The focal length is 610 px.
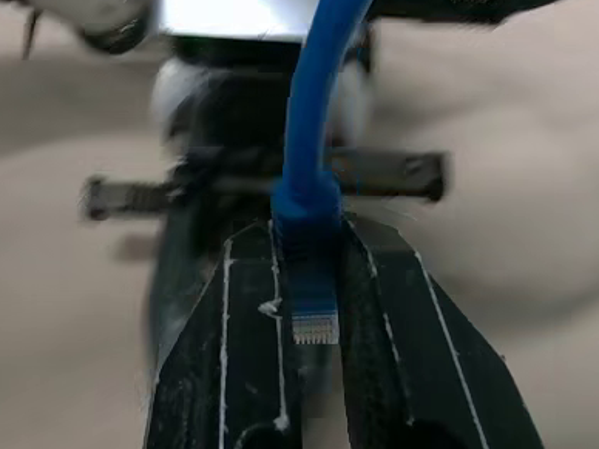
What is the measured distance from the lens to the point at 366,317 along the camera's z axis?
7.5cm

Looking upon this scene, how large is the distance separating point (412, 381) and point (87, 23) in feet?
0.615

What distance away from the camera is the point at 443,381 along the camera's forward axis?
0.065 metres

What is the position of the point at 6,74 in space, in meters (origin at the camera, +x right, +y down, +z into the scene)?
(-0.127, -0.065, 0.250)

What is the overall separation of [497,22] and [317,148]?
77mm

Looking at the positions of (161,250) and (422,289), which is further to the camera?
(161,250)

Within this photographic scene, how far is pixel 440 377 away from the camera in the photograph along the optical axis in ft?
0.214

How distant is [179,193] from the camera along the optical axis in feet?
0.524

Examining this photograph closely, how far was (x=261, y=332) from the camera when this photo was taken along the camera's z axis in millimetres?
67

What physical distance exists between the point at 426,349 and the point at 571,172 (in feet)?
0.602

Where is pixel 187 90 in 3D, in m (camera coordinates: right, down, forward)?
(-0.030, -0.036, 0.159)

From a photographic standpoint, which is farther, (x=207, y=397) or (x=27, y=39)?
(x=27, y=39)

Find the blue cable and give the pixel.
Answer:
(317,60)

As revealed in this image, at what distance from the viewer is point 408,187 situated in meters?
0.164

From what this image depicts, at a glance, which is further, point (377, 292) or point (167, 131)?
point (167, 131)

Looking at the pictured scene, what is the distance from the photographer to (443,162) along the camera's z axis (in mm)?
165

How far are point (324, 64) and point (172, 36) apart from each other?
0.056 m

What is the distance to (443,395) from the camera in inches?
2.50
